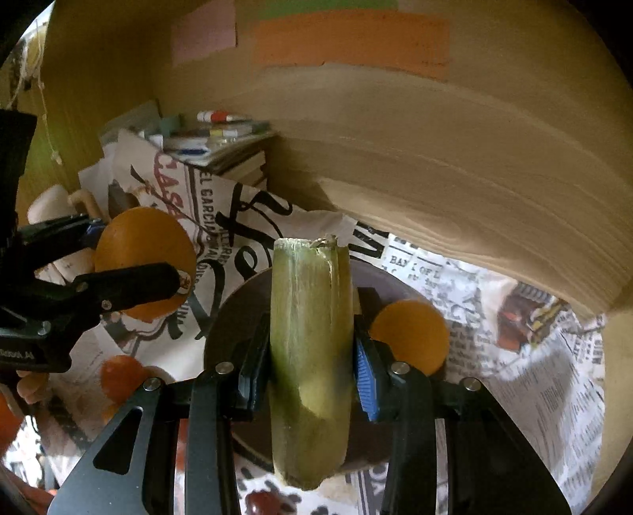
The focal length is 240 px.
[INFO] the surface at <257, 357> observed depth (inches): 3.3
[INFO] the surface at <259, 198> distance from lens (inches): 9.5
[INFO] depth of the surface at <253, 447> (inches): 4.9
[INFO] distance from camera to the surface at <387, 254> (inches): 10.9
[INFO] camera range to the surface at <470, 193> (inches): 7.6
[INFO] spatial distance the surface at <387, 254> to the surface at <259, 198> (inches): 6.2
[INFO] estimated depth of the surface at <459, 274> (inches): 9.5
